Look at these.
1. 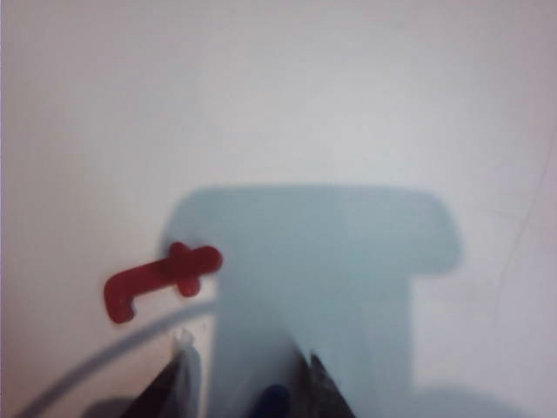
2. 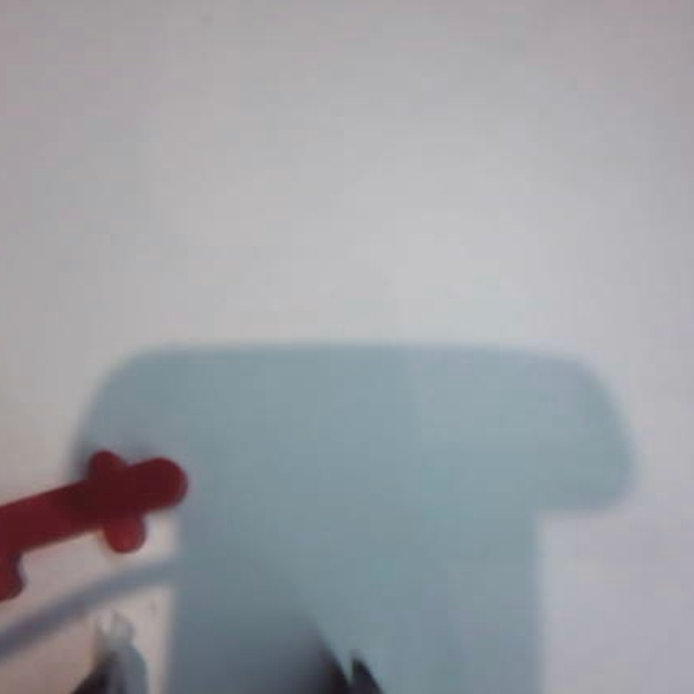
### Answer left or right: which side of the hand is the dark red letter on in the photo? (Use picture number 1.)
left

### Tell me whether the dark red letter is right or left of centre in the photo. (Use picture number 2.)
left

